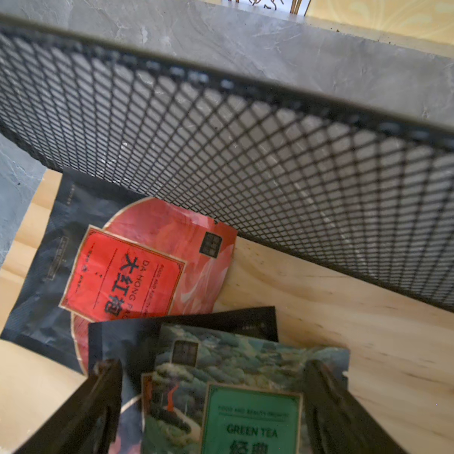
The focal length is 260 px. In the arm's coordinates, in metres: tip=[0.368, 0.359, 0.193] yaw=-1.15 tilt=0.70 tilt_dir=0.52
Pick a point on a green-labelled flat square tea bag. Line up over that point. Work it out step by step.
Green-labelled flat square tea bag: pixel (252, 396)
Going straight down, the gripper lands at: (209, 372)
Gap right in the picture ≈ 0.016 m
Gap up in the picture ≈ -0.007 m
Picture right, in the arm's axes = (cos(yaw), sin(yaw)) = (cos(-1.15), sin(-1.15)) = (0.408, -0.913)
Picture up, in the arm's axes = (-sin(yaw), cos(yaw)) = (0.913, 0.408)
Move = gap right × picture right + gap up × picture up = 0.016 × (0.408, -0.913) + (-0.007) × (0.913, 0.408) = (0.000, -0.017) m
Target = tip + move = (0.368, 0.359) + (0.000, -0.017) = (0.368, 0.342) m
Distance to move = √(0.000² + (-0.017)²) = 0.017 m
Already lined up (within 0.02 m)? 0.017 < 0.02, so yes
